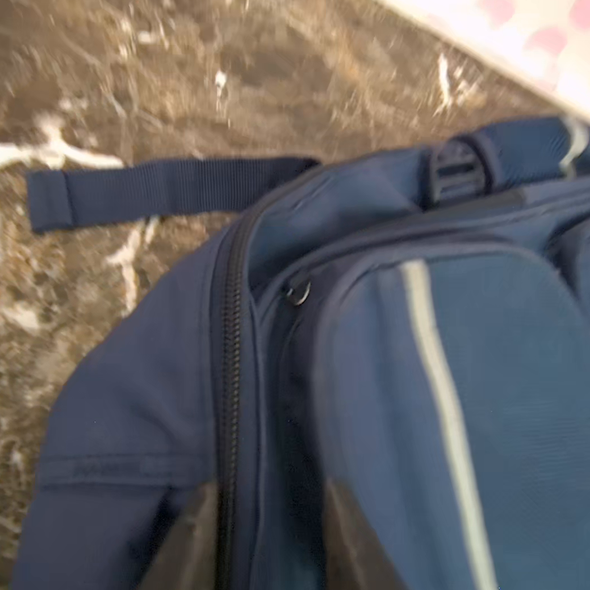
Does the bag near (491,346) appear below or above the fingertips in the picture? Above
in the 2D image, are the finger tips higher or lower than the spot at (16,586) Higher
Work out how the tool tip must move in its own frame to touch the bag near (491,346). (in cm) Right: 8.5 cm / up: 0.4 cm / forward: 5.7 cm
